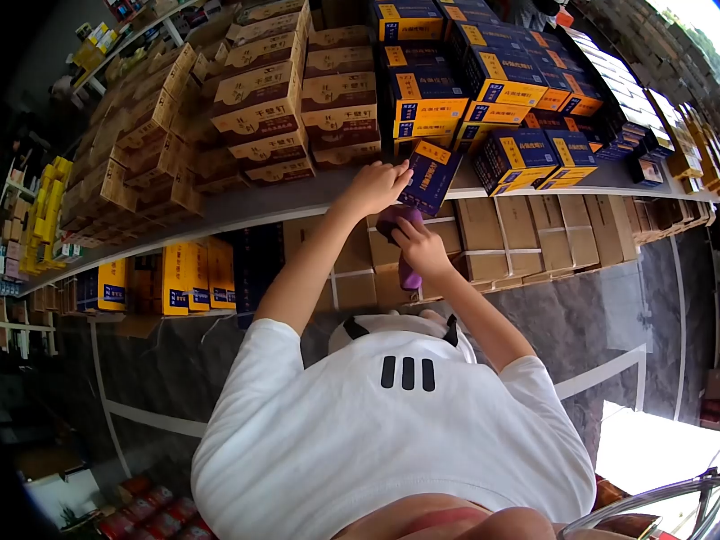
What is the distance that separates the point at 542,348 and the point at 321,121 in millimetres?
1854

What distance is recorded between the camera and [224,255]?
1442 mm

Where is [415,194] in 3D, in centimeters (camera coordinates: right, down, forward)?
(9.9, -13.7, 48.4)

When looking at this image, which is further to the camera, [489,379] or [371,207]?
[371,207]

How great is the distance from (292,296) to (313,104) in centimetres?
32.0

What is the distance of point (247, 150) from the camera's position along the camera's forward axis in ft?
1.415

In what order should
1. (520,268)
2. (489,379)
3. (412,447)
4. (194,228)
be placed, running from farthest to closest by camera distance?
(520,268)
(194,228)
(489,379)
(412,447)

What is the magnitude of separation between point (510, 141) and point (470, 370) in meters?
0.407

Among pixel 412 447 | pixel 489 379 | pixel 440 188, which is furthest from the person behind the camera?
pixel 440 188

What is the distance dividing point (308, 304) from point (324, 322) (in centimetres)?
118.3

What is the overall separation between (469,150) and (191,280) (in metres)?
1.209

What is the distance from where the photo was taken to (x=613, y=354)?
1377 mm

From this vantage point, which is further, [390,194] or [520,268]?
[520,268]

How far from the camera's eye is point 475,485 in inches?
5.90

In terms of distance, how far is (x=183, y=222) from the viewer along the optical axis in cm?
61.7

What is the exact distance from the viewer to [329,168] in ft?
1.797

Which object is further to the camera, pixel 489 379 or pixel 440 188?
pixel 440 188

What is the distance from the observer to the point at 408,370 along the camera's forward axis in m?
0.296

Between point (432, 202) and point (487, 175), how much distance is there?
148 mm

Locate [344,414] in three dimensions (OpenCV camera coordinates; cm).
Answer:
(-1.8, 14.0, 24.3)

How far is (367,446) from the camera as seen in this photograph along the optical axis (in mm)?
204

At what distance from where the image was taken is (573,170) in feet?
1.384

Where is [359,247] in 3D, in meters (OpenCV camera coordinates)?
(-0.001, -0.068, 0.832)
